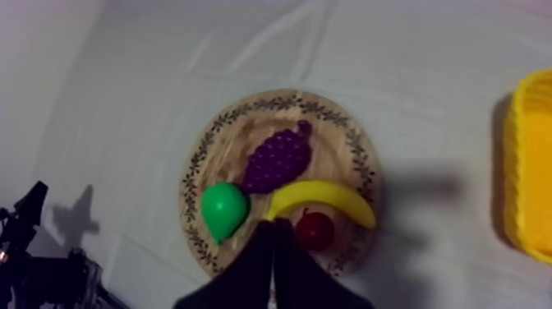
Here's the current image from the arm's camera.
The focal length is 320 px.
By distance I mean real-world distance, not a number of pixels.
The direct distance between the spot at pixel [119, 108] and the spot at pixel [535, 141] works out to 76 cm.
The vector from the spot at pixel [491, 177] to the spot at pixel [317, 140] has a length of 25 cm.
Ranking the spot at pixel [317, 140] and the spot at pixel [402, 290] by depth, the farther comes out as the spot at pixel [317, 140].
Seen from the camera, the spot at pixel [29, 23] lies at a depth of 63 cm.
